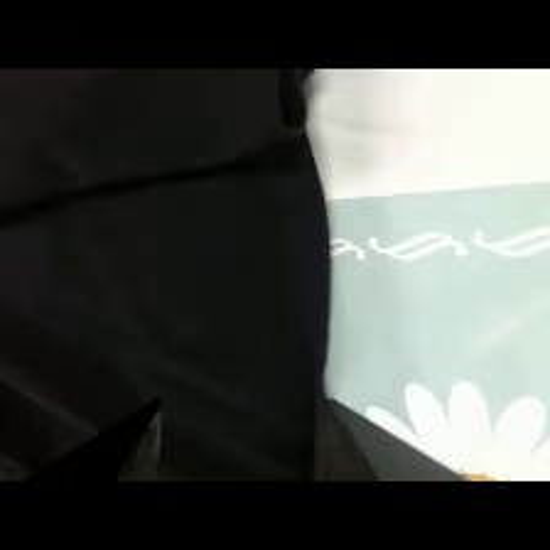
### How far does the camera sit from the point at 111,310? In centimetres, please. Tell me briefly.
The point at 111,310 is at a depth of 28.5 cm.

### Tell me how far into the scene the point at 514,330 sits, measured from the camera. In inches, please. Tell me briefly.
The depth of the point at 514,330 is 7.8 in.

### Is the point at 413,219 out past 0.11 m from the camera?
yep

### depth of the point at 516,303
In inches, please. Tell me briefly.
Looking through the camera, the point at 516,303 is about 7.6 in away.

